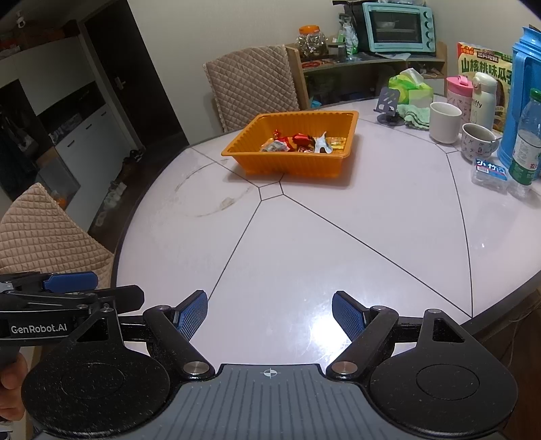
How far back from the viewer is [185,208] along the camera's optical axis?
0.552 metres

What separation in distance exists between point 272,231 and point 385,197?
21.6 cm

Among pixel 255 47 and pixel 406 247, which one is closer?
pixel 406 247

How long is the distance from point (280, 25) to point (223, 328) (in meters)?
1.546

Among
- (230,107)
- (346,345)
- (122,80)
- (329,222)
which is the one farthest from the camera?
(122,80)

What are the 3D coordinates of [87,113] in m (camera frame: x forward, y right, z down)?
(2.019, -2.020, -1.333)

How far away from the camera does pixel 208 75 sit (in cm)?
110.2

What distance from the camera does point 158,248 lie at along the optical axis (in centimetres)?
48.6

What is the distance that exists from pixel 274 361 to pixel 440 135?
1.955 feet

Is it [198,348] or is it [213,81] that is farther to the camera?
[213,81]

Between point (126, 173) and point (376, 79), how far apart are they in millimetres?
2671

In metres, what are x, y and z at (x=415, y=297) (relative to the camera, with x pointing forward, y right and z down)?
(0.294, 0.195, 0.085)

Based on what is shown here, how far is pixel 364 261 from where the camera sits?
35.3 centimetres

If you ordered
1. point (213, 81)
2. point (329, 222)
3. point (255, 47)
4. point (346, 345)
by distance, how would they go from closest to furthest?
point (346, 345)
point (329, 222)
point (255, 47)
point (213, 81)

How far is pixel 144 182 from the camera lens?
2.357 meters

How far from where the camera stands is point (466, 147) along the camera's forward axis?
0.411m

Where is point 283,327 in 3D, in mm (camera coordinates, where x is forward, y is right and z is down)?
(320, 17, 123)

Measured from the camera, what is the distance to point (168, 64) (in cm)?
117.7

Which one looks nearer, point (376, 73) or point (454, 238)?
point (454, 238)

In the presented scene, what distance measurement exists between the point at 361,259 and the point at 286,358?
0.585ft

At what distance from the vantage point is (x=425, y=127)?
21.11 inches

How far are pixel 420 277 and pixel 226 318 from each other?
0.286 meters

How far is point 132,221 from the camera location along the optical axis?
0.586 m
